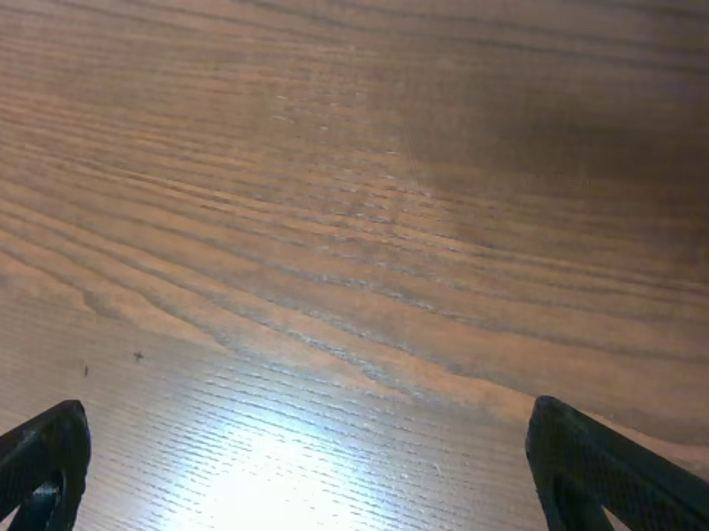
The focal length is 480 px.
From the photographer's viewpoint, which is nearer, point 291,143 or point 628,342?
point 628,342

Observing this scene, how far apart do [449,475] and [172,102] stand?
10.68 inches

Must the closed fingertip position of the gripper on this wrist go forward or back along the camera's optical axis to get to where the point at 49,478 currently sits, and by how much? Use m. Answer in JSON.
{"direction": "back", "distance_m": 0.017}

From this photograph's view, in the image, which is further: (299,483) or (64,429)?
(299,483)

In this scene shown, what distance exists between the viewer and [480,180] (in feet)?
0.863

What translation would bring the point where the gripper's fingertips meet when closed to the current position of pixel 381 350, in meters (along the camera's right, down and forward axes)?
(0.024, 0.011, 0.168)

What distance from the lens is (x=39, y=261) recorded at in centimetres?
29.7

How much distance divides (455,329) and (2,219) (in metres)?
0.305

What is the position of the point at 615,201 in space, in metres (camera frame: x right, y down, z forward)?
(0.130, -0.032, 0.253)

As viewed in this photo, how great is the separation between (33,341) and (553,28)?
0.362 m

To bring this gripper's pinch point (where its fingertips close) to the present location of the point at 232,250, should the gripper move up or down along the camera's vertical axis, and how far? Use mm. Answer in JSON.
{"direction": "up", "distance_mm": 44}

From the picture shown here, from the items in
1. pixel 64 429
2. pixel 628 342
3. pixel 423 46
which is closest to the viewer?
pixel 64 429

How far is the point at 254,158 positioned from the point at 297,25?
0.085 m

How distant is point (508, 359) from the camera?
0.830 feet

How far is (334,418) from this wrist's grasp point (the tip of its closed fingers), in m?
0.175

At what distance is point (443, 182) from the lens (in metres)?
0.266

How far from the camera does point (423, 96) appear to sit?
0.271 metres

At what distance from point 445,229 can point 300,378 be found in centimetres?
11.4

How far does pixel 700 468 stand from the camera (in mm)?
238

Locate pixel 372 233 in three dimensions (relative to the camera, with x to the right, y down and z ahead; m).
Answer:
(0.010, -0.018, 0.269)

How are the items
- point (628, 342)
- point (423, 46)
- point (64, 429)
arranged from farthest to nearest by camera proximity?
point (423, 46) → point (628, 342) → point (64, 429)

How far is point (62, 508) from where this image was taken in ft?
0.264

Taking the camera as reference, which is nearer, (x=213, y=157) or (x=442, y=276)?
(x=442, y=276)

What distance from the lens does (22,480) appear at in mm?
70

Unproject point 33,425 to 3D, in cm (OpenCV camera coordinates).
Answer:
(-5.5, 2.8, 7.7)

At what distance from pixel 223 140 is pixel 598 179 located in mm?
208

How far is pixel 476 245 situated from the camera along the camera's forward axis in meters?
0.260
